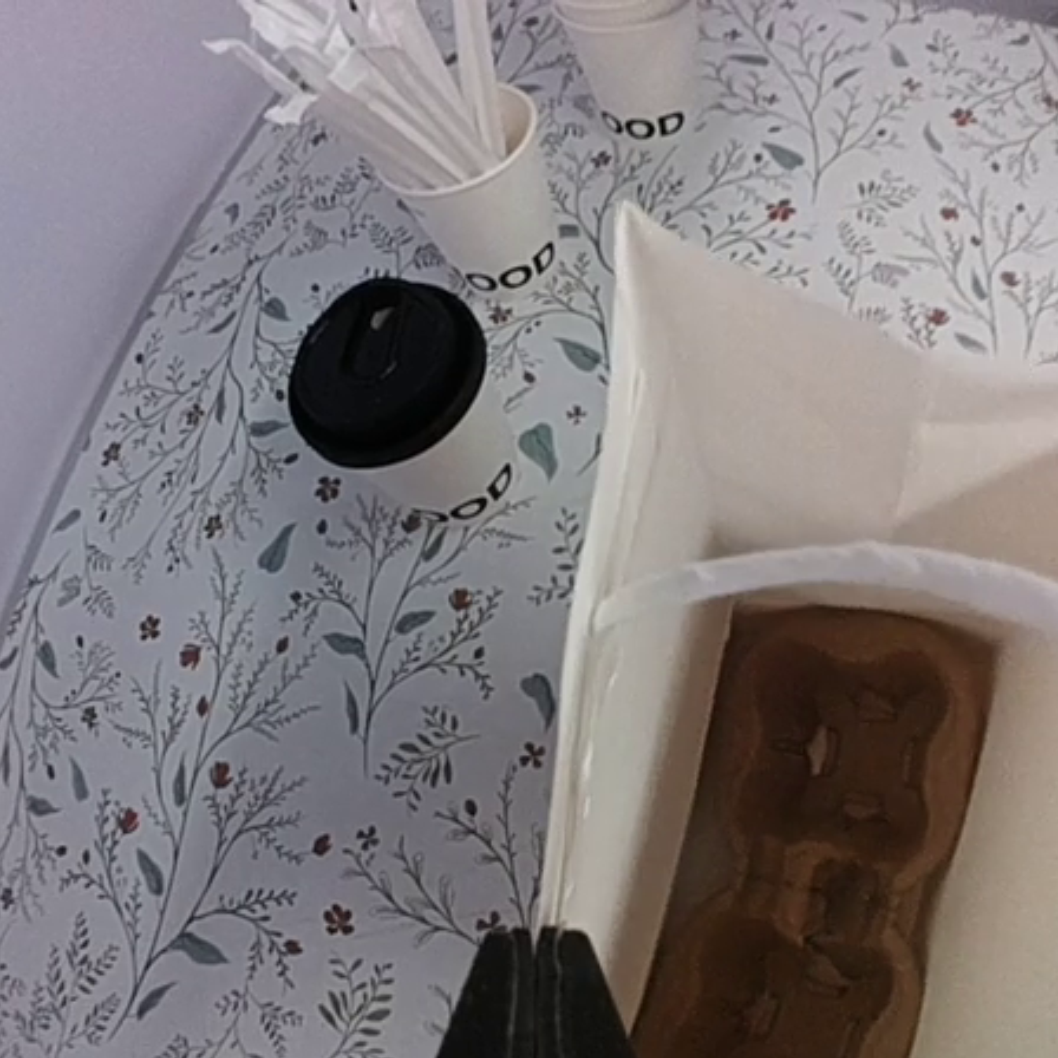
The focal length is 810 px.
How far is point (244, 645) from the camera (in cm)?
42.8
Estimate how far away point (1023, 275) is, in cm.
38.2
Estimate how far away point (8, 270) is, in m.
0.455
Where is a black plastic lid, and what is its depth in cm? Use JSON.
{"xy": [388, 367], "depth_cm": 31.3}
